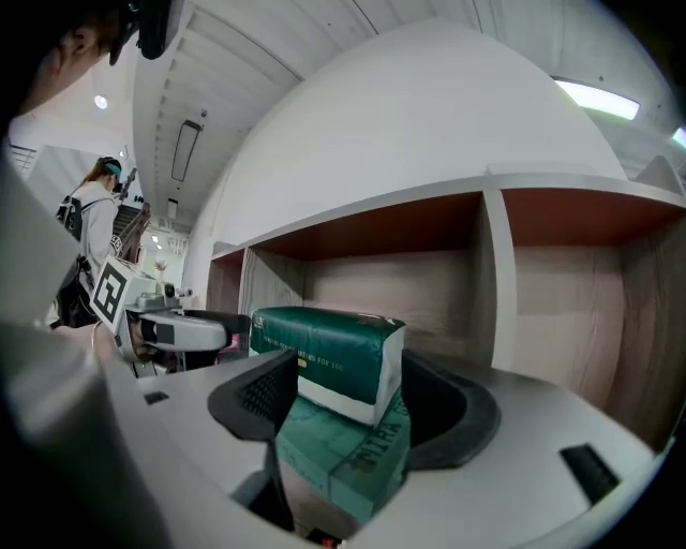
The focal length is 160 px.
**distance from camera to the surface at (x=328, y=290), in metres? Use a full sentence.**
Along the camera's viewing axis, the surface at (x=328, y=290) is 0.304 m out.

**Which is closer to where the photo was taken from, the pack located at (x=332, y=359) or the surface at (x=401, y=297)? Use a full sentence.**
Of the pack located at (x=332, y=359) and the surface at (x=401, y=297), the shallower in depth is the pack located at (x=332, y=359).

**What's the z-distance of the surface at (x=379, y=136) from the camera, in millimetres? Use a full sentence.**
The camera is separated from the surface at (x=379, y=136) by 291 mm.

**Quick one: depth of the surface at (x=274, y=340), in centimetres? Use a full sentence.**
From the lens, the surface at (x=274, y=340) is about 15.2 cm away.

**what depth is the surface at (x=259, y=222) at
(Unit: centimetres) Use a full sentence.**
From the lens, the surface at (x=259, y=222) is about 53.3 cm away.

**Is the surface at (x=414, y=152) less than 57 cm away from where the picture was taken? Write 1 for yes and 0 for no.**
1

